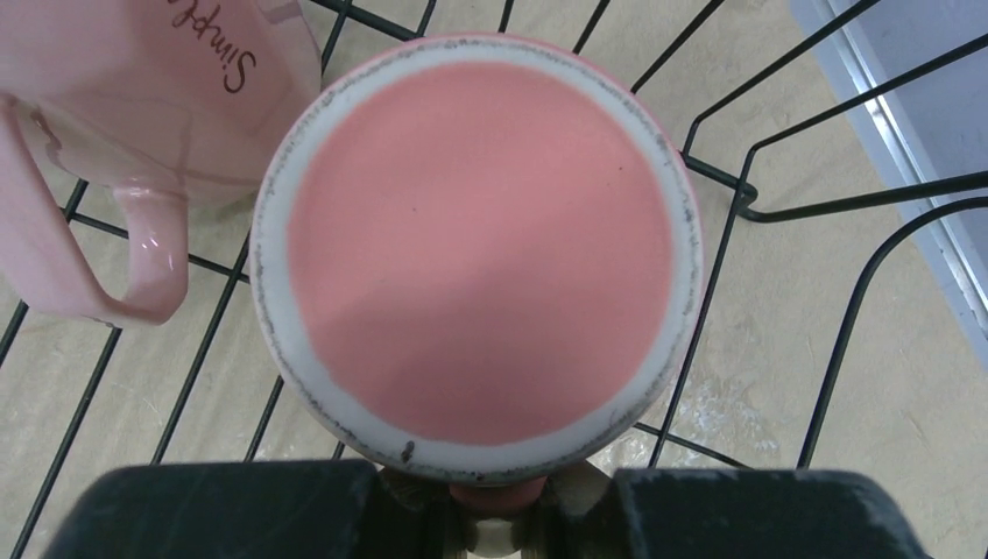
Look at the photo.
Mirror the photo across its vertical centre line. From the pink mug at pixel [159, 90], which way is the cup at pixel [478, 253] now, left or right?
=> left
A robot computes the horizontal offset from the cup at pixel [478, 253] to the pink mug at pixel [159, 90] in image pixels, with x increasing rightward. Is that offset positive or negative?
=> negative
In standard image coordinates, where y grows downward, which of the pink mug at pixel [159, 90] or the cup at pixel [478, 253] has the smaller y value?
=> the pink mug
Starting a slow upward pan at the bottom of the picture, which would a viewer see before the other: the pink mug at pixel [159, 90] or the cup at pixel [478, 253]?
=> the cup
